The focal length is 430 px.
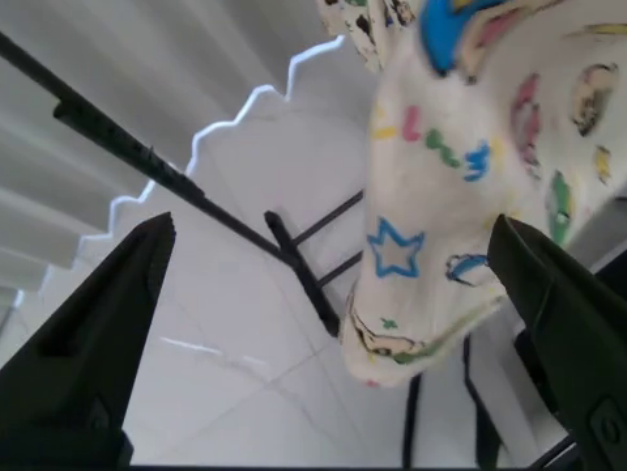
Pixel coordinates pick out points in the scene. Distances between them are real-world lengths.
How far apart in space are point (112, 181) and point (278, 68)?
0.661m

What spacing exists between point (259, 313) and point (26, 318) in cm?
93.3

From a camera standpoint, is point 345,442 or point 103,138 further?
point 345,442

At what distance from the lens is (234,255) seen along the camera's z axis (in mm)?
1248

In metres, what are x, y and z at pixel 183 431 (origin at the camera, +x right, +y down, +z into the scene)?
(-0.347, 0.523, 1.116)

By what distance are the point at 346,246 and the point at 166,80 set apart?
71.3cm

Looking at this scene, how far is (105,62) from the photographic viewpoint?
3.595ft

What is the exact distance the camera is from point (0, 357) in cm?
144.8

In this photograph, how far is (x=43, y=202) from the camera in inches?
49.97

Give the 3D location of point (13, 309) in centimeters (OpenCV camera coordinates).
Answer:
(-109.0, 26.9, 149.1)

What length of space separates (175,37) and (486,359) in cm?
107.5

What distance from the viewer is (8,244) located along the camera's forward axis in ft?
4.207

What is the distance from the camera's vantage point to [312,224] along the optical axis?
1188mm

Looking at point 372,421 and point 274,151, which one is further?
point 274,151

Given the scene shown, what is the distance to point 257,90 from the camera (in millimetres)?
1404

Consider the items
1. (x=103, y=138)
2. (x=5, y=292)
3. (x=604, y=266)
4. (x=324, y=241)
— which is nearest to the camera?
(x=103, y=138)

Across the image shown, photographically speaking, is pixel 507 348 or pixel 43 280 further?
pixel 43 280

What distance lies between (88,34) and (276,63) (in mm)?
535

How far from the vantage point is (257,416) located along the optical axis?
3.456 feet

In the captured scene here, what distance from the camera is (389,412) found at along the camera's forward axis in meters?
0.941

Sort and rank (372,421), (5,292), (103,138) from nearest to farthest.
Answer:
(103,138) < (372,421) < (5,292)

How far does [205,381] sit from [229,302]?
0.220 m

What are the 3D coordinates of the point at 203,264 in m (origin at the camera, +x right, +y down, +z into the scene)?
(-0.335, 0.090, 1.280)
